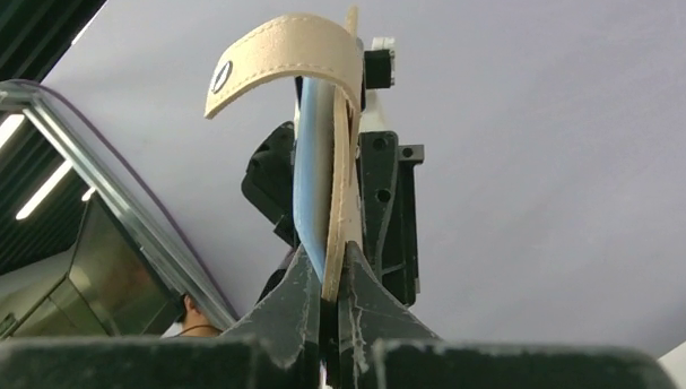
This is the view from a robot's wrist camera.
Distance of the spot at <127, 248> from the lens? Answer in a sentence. The depth of the spot at <127, 248> is 65 cm.
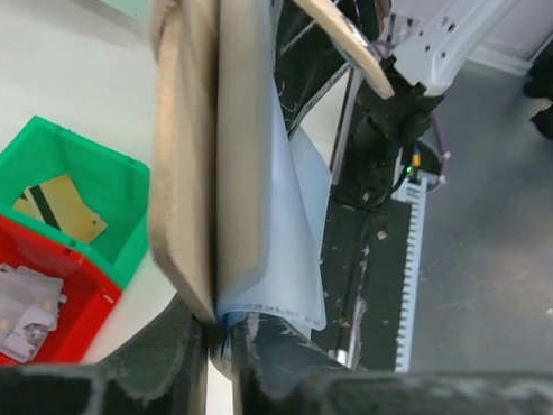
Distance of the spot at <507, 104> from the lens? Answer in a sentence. The depth of the spot at <507, 104> is 80 cm.
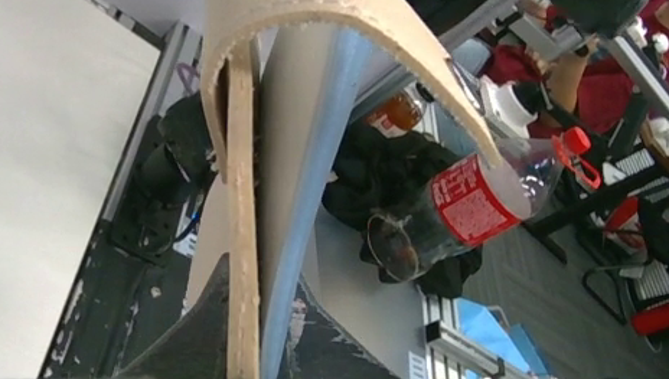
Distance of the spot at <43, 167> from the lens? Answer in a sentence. The depth of the spot at <43, 167> is 60 cm.
